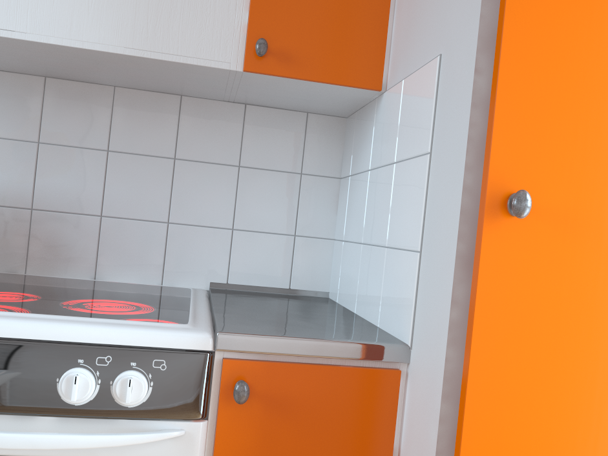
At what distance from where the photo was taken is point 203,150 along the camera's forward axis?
166 cm

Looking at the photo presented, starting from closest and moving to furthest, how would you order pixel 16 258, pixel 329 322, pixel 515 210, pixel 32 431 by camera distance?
pixel 515 210 < pixel 32 431 < pixel 329 322 < pixel 16 258

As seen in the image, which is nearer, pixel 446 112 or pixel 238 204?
pixel 446 112

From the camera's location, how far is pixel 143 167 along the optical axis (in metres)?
1.63

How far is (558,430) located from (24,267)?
1.38m

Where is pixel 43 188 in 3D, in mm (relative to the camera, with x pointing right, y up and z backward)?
(-727, 111, -1583)

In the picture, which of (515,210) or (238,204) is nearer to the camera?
(515,210)

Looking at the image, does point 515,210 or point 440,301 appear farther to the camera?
point 440,301

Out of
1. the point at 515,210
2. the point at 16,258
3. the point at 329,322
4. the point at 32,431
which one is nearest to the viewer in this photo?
the point at 515,210

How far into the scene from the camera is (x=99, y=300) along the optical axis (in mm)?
1228

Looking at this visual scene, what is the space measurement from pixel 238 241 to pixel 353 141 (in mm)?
442

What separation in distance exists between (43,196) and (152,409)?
86cm

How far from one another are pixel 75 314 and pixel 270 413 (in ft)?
1.31

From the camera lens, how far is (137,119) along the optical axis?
64.0 inches

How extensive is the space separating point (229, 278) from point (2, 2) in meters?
0.89

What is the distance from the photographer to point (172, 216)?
1.65m

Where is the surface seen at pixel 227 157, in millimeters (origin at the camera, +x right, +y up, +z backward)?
(-224, 208, -1675)

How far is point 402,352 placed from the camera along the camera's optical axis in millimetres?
1075

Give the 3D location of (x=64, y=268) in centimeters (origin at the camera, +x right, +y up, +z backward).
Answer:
(-67, -11, -160)

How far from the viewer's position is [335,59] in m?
1.36

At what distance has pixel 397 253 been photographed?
46.8 inches

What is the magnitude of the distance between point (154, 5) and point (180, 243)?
2.16 feet

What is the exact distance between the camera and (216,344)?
1.01 metres
